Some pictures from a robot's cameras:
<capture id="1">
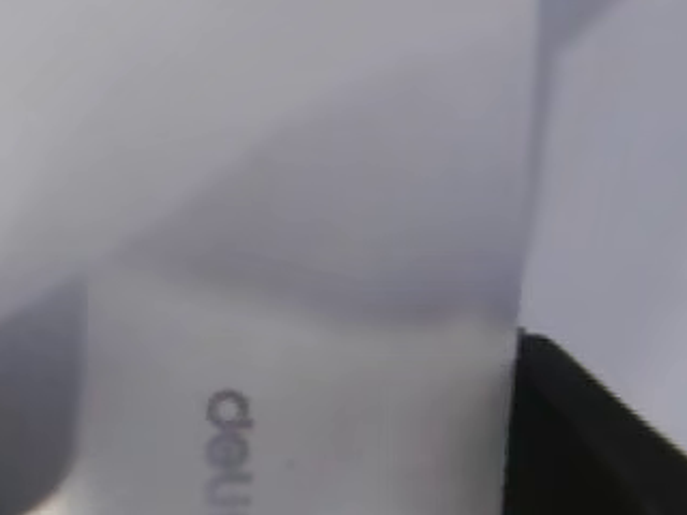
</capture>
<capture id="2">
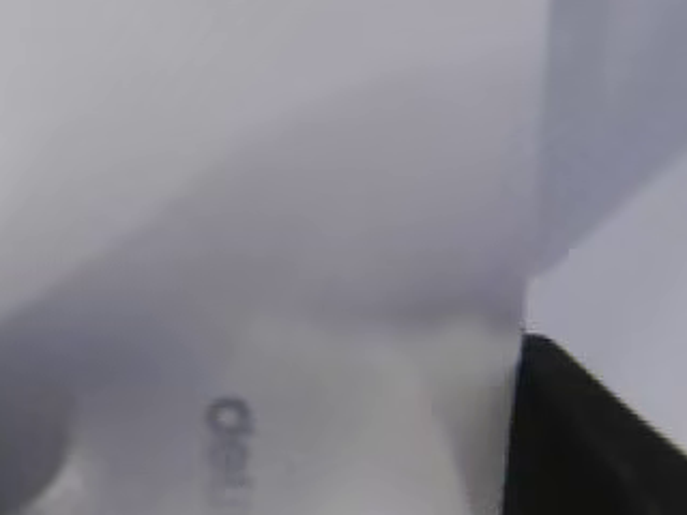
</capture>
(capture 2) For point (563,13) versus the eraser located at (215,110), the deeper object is point (563,13).
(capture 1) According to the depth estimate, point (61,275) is 10.0 centimeters from the camera.
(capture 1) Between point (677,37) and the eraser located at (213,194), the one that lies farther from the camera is point (677,37).
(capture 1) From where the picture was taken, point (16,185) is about 9.7 centimeters away.
